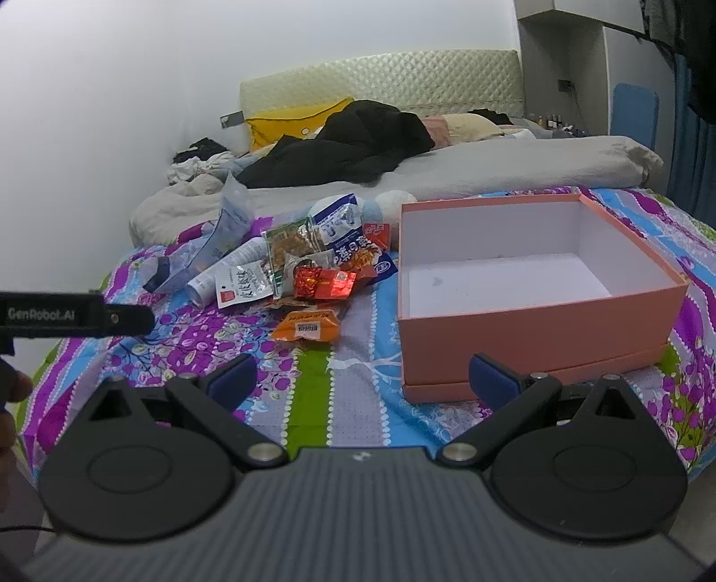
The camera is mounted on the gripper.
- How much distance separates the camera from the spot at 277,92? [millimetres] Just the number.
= 1780
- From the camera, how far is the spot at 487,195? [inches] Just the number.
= 26.7
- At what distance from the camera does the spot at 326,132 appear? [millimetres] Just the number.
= 1058
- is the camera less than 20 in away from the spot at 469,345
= yep
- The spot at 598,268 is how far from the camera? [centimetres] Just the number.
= 44.6
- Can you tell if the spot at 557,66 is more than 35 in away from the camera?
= yep
